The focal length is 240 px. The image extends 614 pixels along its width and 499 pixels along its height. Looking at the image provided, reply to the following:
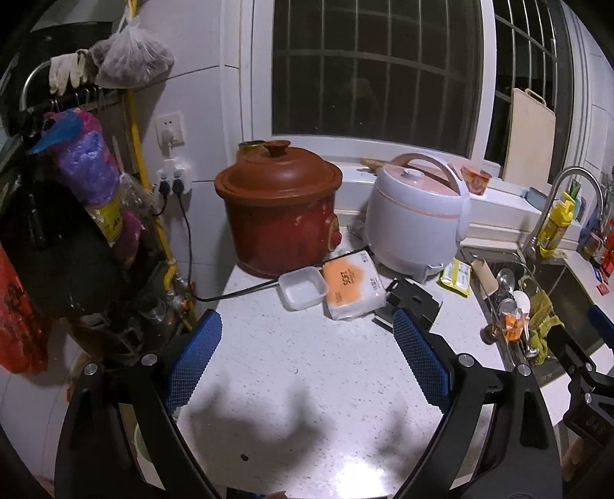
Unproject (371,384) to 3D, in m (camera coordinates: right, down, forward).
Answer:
(0.088, 0.190, 0.285)

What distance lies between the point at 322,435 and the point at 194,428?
169 mm

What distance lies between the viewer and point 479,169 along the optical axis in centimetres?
56.9

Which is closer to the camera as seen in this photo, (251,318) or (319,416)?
(319,416)

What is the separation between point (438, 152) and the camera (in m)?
0.578

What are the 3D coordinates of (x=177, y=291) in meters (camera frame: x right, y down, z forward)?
(-0.459, 0.149, 0.722)

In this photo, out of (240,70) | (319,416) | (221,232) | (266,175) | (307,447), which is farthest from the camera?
(221,232)

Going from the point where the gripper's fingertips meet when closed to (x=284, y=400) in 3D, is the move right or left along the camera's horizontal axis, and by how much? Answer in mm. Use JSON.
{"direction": "left", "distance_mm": 33}

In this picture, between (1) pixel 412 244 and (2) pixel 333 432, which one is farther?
(1) pixel 412 244

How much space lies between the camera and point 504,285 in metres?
0.488

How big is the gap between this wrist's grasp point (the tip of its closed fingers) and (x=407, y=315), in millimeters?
56

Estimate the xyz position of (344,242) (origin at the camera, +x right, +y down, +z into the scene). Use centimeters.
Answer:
(8.4, -1.5, 55.4)

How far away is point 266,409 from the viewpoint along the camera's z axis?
0.254 m

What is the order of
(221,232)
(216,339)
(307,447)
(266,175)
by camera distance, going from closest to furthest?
(216,339), (307,447), (266,175), (221,232)

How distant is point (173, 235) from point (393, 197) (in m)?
0.662

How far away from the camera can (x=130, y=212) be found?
464 millimetres

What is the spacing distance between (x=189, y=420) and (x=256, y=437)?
0.313 feet

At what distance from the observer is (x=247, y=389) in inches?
10.86

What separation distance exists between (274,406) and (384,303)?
232 mm

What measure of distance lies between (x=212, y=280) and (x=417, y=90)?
38.91 inches

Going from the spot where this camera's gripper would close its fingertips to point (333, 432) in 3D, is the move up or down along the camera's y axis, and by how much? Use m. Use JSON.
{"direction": "down", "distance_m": 0.196}

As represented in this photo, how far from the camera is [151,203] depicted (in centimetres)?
53.2

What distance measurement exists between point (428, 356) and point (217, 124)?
0.589 meters

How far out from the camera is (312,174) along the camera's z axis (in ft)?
1.220

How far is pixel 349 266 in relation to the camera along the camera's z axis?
41.7 cm

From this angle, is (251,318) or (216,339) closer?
(216,339)

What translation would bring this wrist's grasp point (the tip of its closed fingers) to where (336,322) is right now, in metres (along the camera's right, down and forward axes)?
(0.046, 0.086, 0.244)
